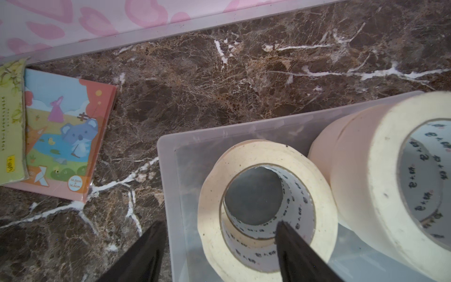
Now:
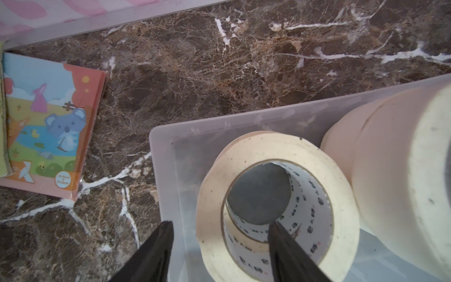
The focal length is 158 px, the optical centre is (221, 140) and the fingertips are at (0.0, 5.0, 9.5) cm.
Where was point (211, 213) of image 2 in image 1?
[211, 209]
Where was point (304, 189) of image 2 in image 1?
[292, 191]
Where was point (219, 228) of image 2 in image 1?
[217, 223]
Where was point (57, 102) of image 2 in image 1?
[72, 113]
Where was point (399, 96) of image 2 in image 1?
[366, 111]
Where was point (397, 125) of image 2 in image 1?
[360, 135]
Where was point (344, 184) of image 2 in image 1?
[323, 185]
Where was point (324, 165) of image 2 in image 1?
[307, 169]
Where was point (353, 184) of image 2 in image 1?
[331, 184]
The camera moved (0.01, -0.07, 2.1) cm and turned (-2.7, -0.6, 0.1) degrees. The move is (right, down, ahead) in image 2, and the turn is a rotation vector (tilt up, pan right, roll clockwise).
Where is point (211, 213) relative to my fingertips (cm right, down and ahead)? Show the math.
In image 1: (211, 209)
Lens distortion: small
Without the rotation = (211, 209) rotated by (2.7, 0.6, -0.1) degrees = (213, 200)
Parallax in y = 200 − 213 = -13 px
Pixels from centre = 200 − 140 = 60 px
Depth = (focal length × move down − pixels from centre × move ahead) ÷ parallax = (158 × (-0.07) − 60 × 2.1) ÷ (-13) = (-11.06 − 126) ÷ (-13) = -137.06 ÷ (-13) = 10.5 cm
Right of the camera ≈ -0.6 cm
Down from the camera ≈ 4.5 cm
Offset = (right, down, depth) − fingertips = (-0.6, 4.5, 10.5) − (0.0, 5.0, 9.5) = (-0.6, -0.5, 1.0) cm
Between the fingers? maybe
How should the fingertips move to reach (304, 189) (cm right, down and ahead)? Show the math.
In image 1: (292, 191)
Lens distortion: small
Without the rotation = (292, 191) rotated by (2.7, 0.6, -0.1) degrees = (293, 183)
Parallax in x = 293 − 304 = -11 px
Pixels from centre = 293 − 221 = 72 px
Depth = (focal length × move right − pixels from centre × move ahead) ÷ parallax = (158 × 0.01 − 72 × 2.1) ÷ (-11) = (1.58 − 151.2) ÷ (-11) = -149.62 ÷ (-11) = 13.6 cm
Right of the camera ≈ 7.2 cm
Down from the camera ≈ 4.0 cm
Offset = (right, down, depth) − fingertips = (7.2, 4.0, 13.6) − (0.0, 5.0, 9.5) = (7.2, -1.0, 4.1) cm
Between the fingers? no
